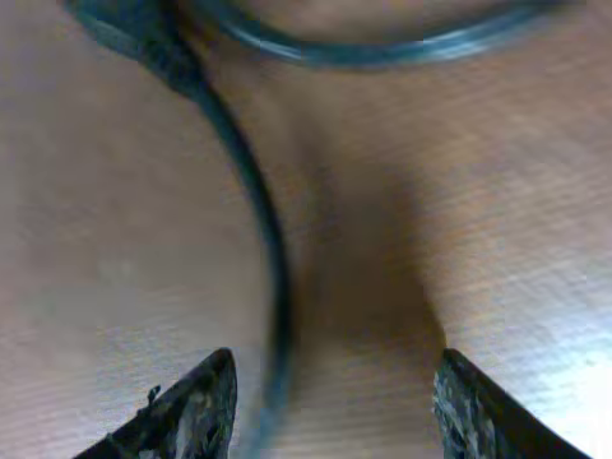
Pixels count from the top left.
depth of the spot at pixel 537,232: 0.09 metres.
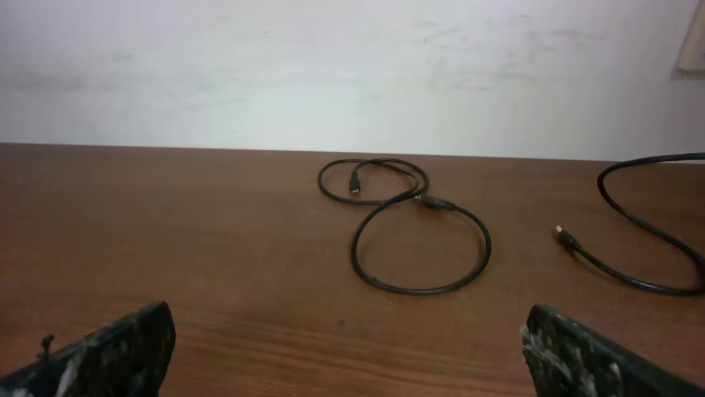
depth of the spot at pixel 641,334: 0.28 metres.
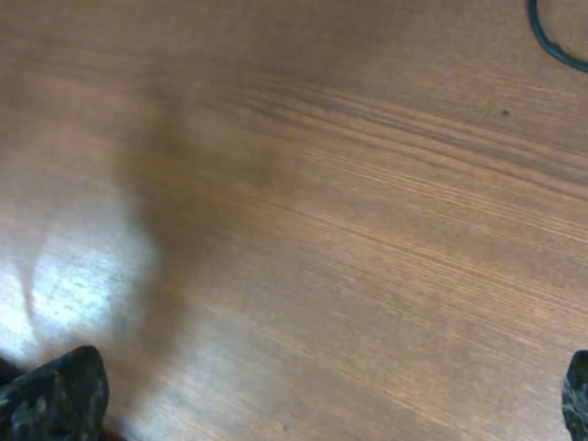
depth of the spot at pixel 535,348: 0.30 metres.
